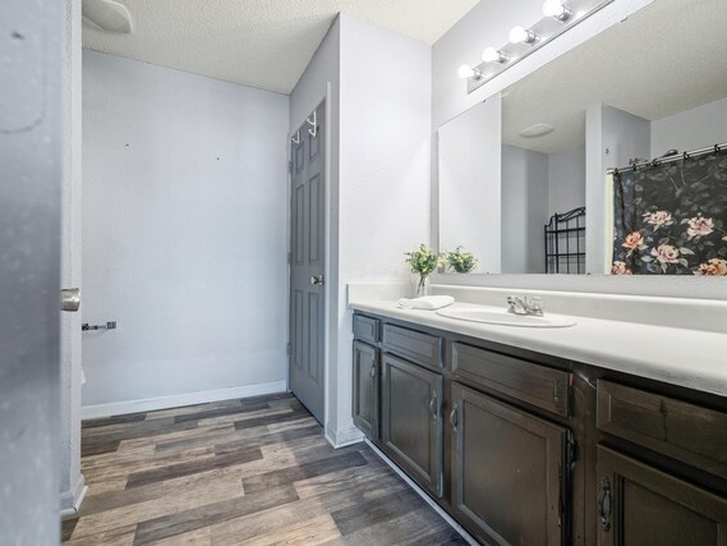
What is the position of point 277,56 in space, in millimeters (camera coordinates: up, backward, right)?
(1462, -2235, -584)

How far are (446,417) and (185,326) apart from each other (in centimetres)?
197

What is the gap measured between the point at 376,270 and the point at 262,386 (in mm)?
1408

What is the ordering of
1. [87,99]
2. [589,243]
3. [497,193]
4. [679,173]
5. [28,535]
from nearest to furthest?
[28,535], [679,173], [589,243], [497,193], [87,99]

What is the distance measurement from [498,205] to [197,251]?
204 centimetres

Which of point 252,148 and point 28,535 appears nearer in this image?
point 28,535

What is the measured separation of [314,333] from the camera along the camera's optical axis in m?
2.17

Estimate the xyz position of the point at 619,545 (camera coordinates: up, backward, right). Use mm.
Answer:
(-591, -751, 553)

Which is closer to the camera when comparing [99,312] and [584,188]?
[584,188]

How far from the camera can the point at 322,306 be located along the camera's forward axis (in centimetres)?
204

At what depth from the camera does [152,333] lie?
2.28 metres

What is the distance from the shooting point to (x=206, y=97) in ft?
7.96

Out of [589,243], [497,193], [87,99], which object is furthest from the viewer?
[87,99]

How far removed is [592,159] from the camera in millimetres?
1338

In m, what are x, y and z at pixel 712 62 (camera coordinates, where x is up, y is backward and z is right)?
(0.64, -1.07, 1.06)

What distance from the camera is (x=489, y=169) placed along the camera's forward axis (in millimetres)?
1785

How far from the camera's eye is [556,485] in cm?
86

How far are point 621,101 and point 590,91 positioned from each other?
14cm

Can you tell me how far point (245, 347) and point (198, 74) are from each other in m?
2.06

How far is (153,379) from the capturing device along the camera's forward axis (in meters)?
2.28

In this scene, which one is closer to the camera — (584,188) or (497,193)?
(584,188)

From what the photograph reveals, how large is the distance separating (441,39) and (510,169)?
1025 mm

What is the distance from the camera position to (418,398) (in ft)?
4.52
